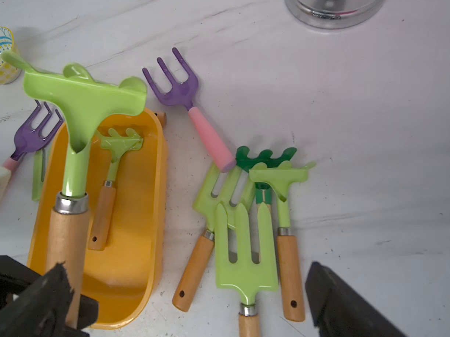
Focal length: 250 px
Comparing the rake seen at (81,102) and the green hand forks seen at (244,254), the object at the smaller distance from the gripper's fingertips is the rake.
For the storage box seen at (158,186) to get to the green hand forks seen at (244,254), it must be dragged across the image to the right.
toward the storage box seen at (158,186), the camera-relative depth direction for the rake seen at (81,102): farther
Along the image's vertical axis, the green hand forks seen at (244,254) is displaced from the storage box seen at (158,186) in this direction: down.
